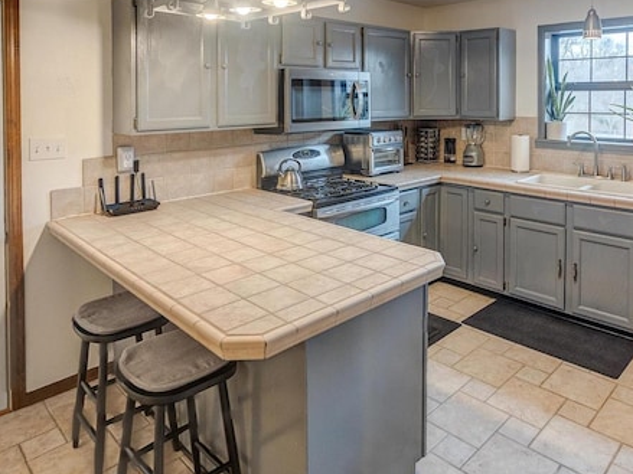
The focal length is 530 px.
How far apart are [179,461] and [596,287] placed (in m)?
2.67

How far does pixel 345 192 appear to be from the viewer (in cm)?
357

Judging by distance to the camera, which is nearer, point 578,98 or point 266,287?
point 266,287

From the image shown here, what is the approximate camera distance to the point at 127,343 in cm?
316

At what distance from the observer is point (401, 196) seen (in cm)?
394

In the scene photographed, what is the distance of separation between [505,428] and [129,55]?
2.62m

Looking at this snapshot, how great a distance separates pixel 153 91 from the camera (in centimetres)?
284

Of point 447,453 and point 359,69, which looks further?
point 359,69

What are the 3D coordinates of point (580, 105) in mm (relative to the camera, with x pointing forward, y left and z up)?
(3999, -2111, 1050)

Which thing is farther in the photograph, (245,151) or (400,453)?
(245,151)

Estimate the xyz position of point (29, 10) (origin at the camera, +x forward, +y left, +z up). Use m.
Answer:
(2.66, 1.38, 1.10)

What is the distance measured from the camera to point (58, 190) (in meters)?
2.88

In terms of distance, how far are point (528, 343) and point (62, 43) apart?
3.16 meters

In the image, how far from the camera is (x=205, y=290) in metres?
1.79

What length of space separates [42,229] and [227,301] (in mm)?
1650

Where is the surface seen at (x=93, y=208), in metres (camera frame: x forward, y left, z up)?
(3.01, 1.21, 0.16)

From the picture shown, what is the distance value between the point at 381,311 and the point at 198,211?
1.53 meters

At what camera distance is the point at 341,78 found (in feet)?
12.2

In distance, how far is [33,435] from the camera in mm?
2656

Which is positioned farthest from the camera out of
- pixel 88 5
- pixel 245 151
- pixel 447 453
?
pixel 245 151

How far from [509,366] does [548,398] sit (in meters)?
0.36

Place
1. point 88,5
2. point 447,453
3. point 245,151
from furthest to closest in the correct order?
point 245,151 → point 88,5 → point 447,453

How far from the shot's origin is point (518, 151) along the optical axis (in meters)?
4.15
